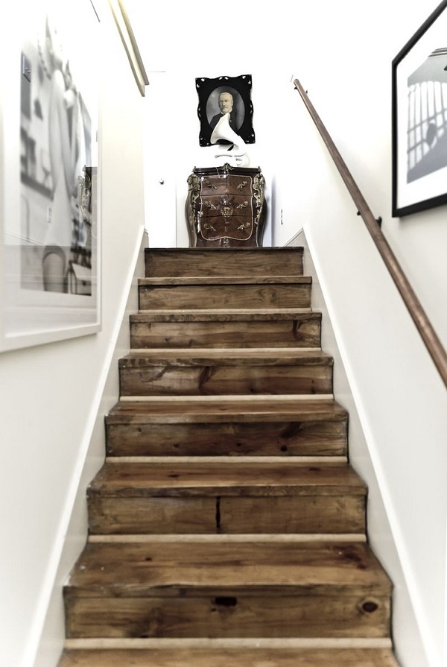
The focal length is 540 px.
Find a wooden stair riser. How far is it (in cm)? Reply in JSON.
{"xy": [231, 615], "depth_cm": 161.1}
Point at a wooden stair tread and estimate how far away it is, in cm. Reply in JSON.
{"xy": [227, 569], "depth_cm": 164.9}
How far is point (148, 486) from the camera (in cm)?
179.0
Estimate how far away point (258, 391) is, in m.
2.174
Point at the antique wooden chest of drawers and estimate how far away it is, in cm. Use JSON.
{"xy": [226, 206], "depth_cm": 375.0}
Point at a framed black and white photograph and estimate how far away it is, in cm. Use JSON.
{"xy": [224, 103], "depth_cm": 403.9}
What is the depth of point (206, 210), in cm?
375.5
